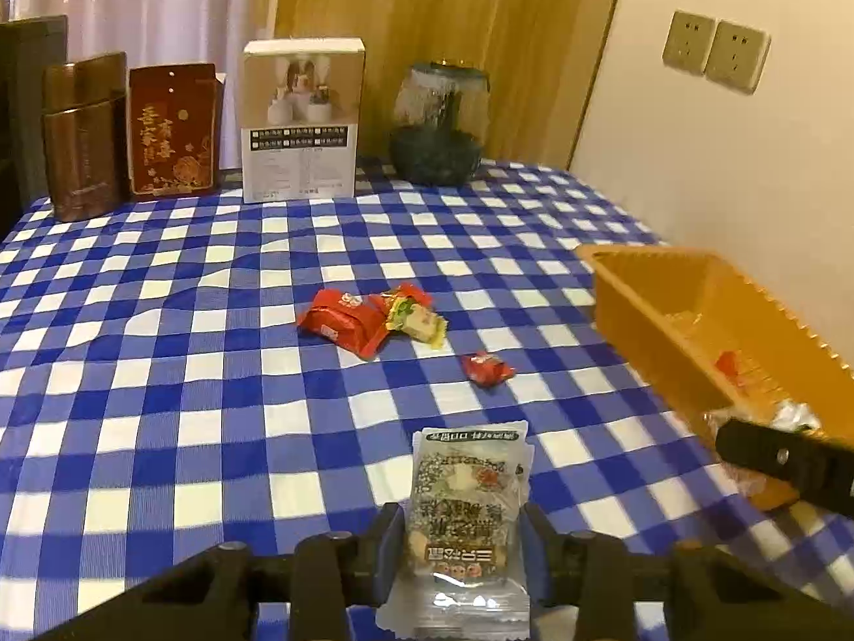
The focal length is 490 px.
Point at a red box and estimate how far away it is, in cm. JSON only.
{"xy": [173, 132], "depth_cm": 42.5}
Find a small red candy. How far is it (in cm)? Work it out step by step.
Position in the image: (487, 369)
Edges: (465, 374), (509, 365)
Apparent size = sqrt((509 - 465)^2 + (374 - 365)^2) = 45 px
Real size: about 3.2 cm
Depth = focal length * real size / apparent size = 490 * 3.2 / 45 = 34.8 cm
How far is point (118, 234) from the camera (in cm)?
40.6
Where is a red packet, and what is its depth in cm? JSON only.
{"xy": [343, 315], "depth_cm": 33.2}
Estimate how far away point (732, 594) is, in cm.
7.4
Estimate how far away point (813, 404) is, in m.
0.37
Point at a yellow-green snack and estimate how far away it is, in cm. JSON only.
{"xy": [418, 318], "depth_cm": 35.1}
